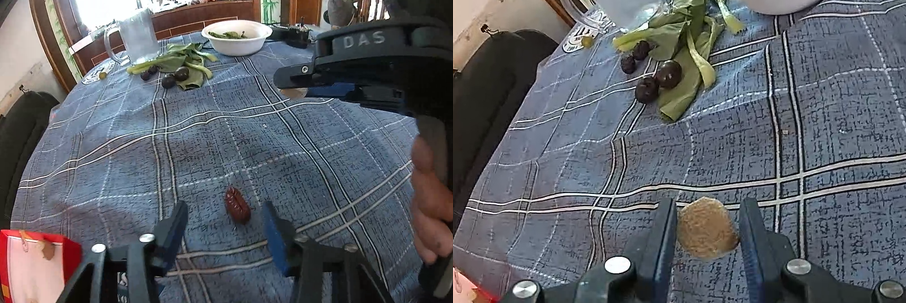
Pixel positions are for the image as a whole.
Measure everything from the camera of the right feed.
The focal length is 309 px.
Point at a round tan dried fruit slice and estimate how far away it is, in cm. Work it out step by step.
Pixel: (707, 227)
Edges: (691, 202), (719, 258)
Apparent size = sqrt((719 - 691)^2 + (258 - 202)^2) = 63 px
Physical size ≈ 2.6 cm
Distance from the camera = focal length * physical size / apparent size = 309 * 2.6 / 63 = 12.8 cm
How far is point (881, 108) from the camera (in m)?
0.173
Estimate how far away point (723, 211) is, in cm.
12.3
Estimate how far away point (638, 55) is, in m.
0.359
